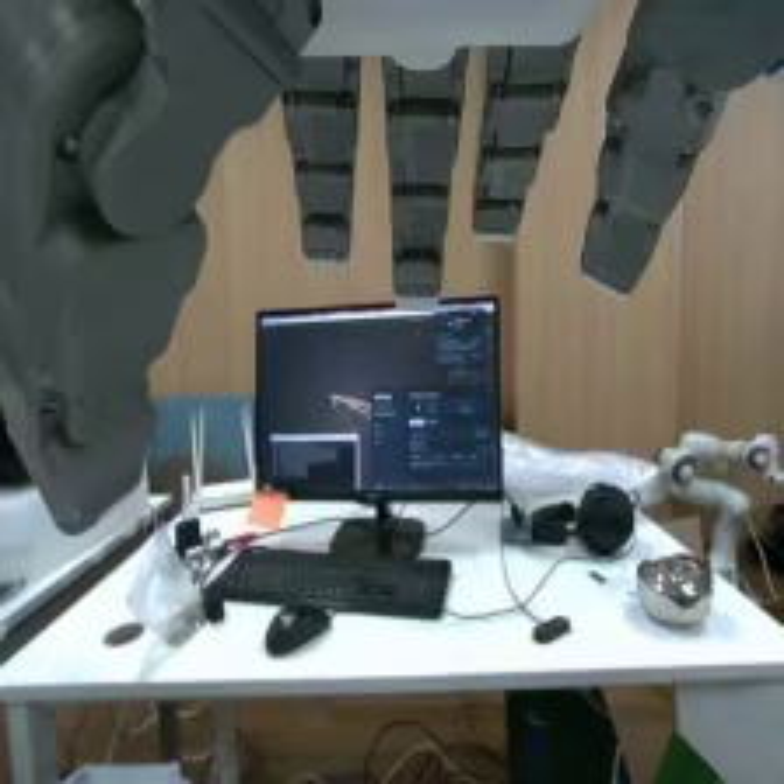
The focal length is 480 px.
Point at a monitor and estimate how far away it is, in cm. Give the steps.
Pixel: (372, 404)
Edges: (256, 430), (497, 425)
Size in pixels = sqrt((497 - 256)^2 + (430 - 425)^2) = 241 px
True size: about 53.8 cm
Distance from the camera = focal length * true size / size in pixels = 480 * 53.8 / 241 = 107.2 cm
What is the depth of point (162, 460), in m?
2.382
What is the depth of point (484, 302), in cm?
102.4
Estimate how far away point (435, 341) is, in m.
1.039
